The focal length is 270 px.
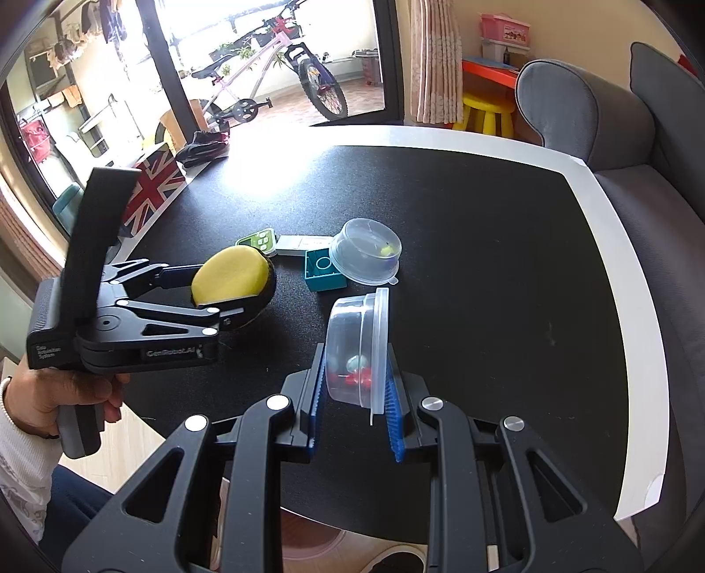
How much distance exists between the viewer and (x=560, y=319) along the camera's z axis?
18.0cm

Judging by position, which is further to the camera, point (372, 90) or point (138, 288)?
point (372, 90)

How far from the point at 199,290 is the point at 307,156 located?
284 millimetres

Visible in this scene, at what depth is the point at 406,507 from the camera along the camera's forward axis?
126 mm

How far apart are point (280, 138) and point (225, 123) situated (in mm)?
1199

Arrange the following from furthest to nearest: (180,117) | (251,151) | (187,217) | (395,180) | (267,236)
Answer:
1. (180,117)
2. (251,151)
3. (187,217)
4. (395,180)
5. (267,236)

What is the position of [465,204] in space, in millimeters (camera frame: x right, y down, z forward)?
(126, -90, 274)

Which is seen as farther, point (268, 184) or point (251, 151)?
point (251, 151)

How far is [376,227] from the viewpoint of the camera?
0.729 ft

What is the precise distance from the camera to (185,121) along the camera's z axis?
37.21 inches

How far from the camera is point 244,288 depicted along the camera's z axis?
0.641 ft

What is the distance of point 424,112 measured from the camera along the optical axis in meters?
1.08

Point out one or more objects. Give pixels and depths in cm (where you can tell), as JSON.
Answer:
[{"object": "clear lidded tub", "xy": [358, 353]}, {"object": "black desk", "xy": [484, 247], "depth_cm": 23.6}]

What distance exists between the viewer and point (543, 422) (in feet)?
0.45

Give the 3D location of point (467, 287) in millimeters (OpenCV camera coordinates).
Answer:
(96, 1, 213)

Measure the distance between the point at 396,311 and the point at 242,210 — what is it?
0.803ft

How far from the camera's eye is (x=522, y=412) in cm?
14.7

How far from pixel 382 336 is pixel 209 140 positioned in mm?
612
